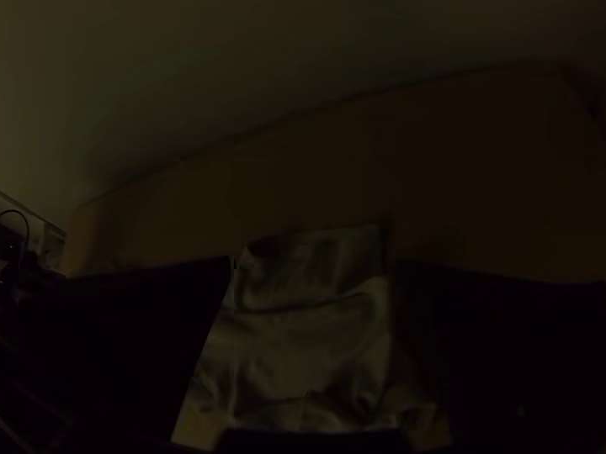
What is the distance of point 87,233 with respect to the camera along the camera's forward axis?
1.948 ft

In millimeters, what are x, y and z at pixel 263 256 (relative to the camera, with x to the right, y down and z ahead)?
(-47, 36, 340)

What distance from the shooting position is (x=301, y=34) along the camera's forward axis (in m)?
0.292

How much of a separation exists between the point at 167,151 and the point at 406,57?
0.442m

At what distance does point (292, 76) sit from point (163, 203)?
0.312 metres

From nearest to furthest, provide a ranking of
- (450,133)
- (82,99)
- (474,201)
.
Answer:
(474,201) → (450,133) → (82,99)

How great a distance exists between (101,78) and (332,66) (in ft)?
1.140

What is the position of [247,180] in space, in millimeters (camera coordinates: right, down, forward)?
(-81, -66, 407)

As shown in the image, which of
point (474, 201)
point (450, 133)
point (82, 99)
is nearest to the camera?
point (474, 201)

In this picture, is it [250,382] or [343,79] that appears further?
[343,79]

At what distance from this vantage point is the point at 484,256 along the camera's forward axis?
0.805 ft

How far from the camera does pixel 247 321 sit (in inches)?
12.66

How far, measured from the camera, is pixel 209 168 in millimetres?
454

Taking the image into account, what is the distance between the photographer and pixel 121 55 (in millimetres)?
283

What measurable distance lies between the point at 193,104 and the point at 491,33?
17.64 inches

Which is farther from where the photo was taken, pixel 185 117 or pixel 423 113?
pixel 185 117

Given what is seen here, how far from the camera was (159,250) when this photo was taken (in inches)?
17.22

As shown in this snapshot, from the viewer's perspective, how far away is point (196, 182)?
0.456m

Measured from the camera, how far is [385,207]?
30.8cm

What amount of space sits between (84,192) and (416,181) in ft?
2.585

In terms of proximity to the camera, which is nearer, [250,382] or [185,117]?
[250,382]

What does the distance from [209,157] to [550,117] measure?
0.521 meters

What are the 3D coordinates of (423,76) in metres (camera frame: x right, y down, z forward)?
(0.173, -0.212, 0.345)
